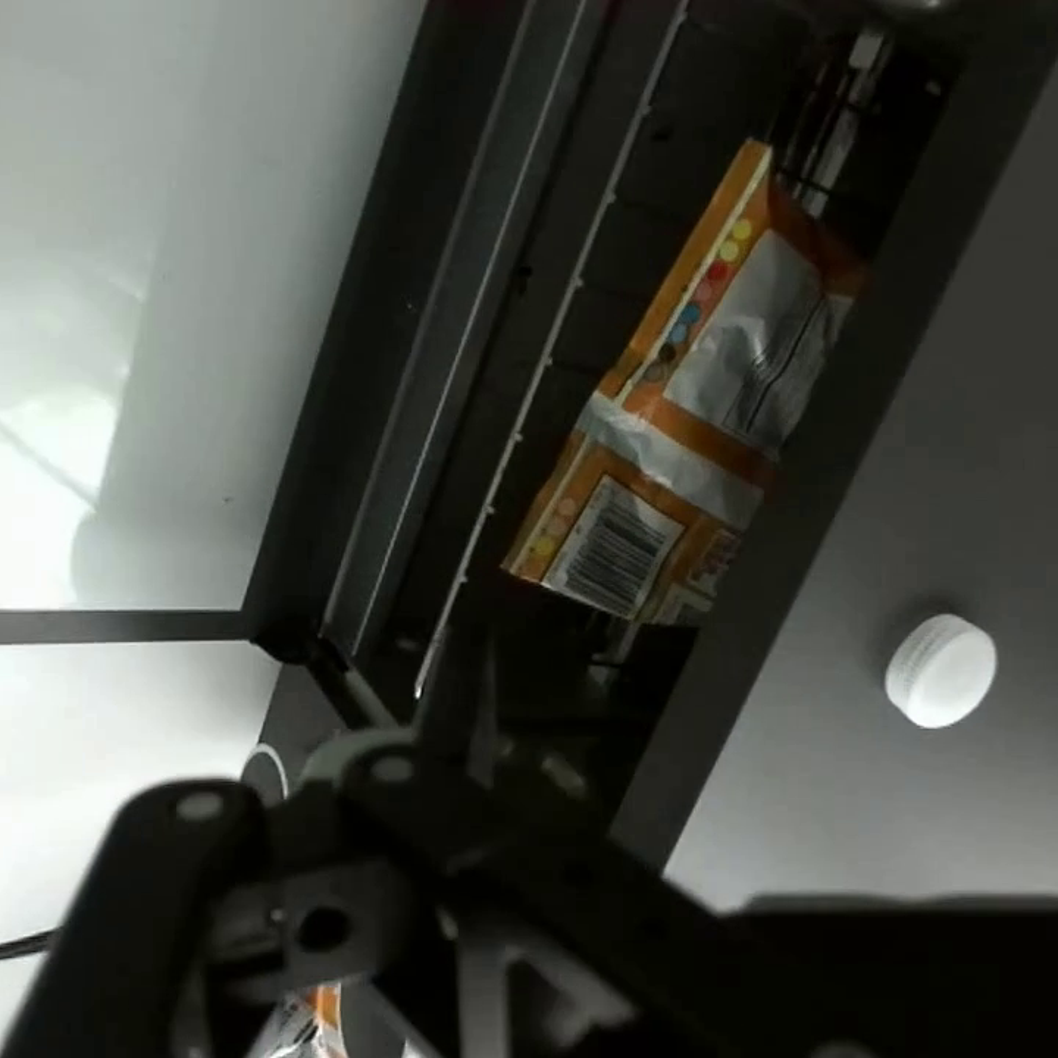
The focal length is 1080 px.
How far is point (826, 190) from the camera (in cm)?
35.8
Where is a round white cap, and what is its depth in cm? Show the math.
Pixel: (938, 678)
Endpoints: (902, 711), (982, 631)
Apparent size = sqrt((982 - 902)**2 + (711 - 631)**2) = 113 px
Physical size ~ 2.6 cm
Distance = focal length * physical size / apparent size = 1080 * 2.6 / 113 = 24.8 cm
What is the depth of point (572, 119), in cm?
32.0
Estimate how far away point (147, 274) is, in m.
0.293
